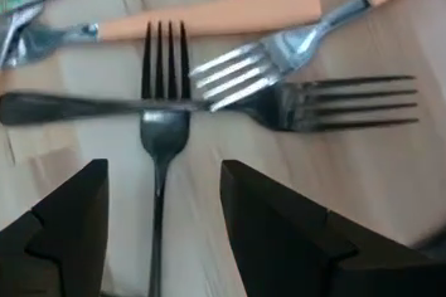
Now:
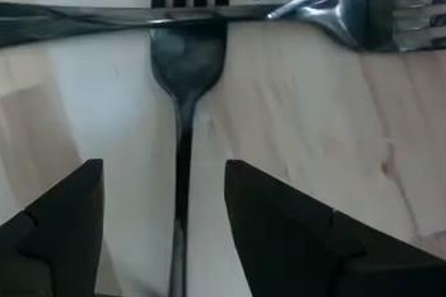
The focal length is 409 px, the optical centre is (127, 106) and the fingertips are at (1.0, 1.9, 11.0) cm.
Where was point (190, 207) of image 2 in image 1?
[163, 232]
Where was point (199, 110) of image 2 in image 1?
[171, 167]
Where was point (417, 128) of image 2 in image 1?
[315, 184]
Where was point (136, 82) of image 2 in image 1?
[130, 148]
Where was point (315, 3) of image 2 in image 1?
[246, 99]
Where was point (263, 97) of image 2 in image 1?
[213, 160]
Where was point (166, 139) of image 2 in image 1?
[148, 185]
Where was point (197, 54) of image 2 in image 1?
[170, 130]
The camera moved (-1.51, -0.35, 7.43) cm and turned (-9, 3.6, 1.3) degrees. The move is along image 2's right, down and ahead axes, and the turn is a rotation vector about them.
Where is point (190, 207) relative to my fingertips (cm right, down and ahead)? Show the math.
Same point in image 1: (163, 232)
Lens distortion: small
Without the rotation = (163, 232) rotated by (9, -3.6, -1.3) degrees = (138, 164)
Shift in x = 138 - 190 = -52 px
Pixels from centre = 138 - 127 = 11 px
Depth = (focal length · move right - pixels from centre · move ahead) / shift = (409 · (-1.51) - 11 · 7.43) / (-52) = (-617.59 - 81.73) / (-52) = -699.32 / (-52) = 13.4 cm
Right of the camera = (x - centre x) · depth / focal length = (190 - 127) · 13.4 / 409 = 2.1 cm
Down from the camera = (y - centre y) · depth / focal length = (207 - 106) · 13.4 / 409 = 3.3 cm
From the fingertips = (right, down, depth) - fingertips = (2.1, 3.3, 13.4) - (1.0, 1.9, 11.0) = (1.1, 1.4, 2.4) cm
Would the fingertips close on that exact spot? no
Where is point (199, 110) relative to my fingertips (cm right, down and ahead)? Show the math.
Same point in image 1: (171, 167)
Lens distortion: small
Without the rotation = (171, 167) rotated by (9, -3.6, -1.3) degrees = (145, 101)
Shift in x = 145 - 199 = -54 px
Pixels from centre = 145 - 127 = 18 px
Depth = (focal length · move right - pixels from centre · move ahead) / shift = (409 · (-1.51) - 18 · 7.43) / (-54) = (-617.59 - 133.74) / (-54) = -751.33 / (-54) = 13.9 cm
Right of the camera = (x - centre x) · depth / focal length = (199 - 127) · 13.9 / 409 = 2.4 cm
Down from the camera = (y - centre y) · depth / focal length = (110 - 106) · 13.9 / 409 = 0.1 cm
From the fingertips = (right, down, depth) - fingertips = (2.4, 0.1, 13.9) - (1.0, 1.9, 11.0) = (1.4, -1.8, 2.9) cm
Would the fingertips close on that exact spot? no
